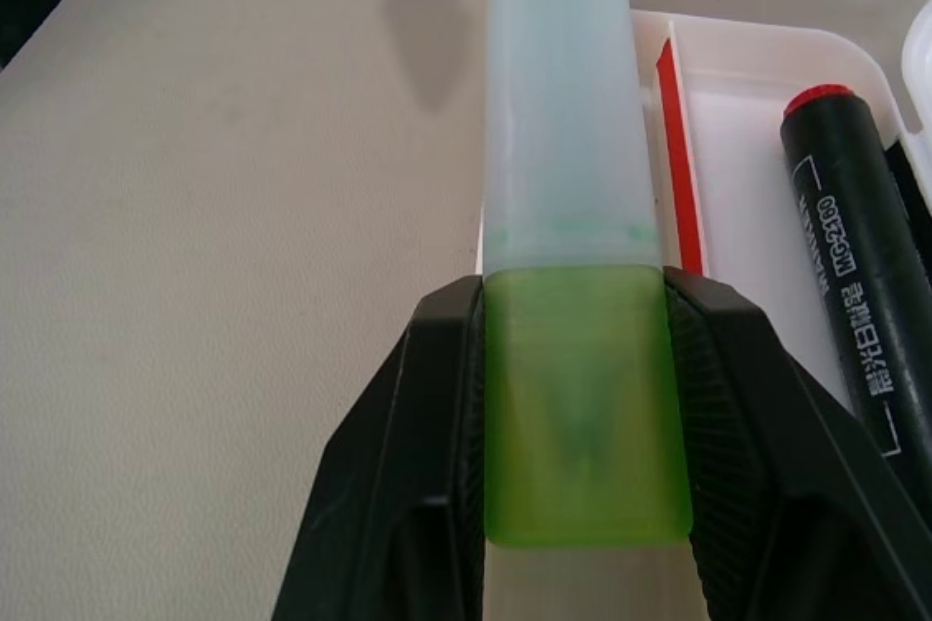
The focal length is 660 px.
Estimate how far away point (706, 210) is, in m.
0.148
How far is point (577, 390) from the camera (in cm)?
8.3
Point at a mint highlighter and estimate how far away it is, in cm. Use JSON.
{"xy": [585, 468], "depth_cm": 7.9}
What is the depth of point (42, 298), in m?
0.123
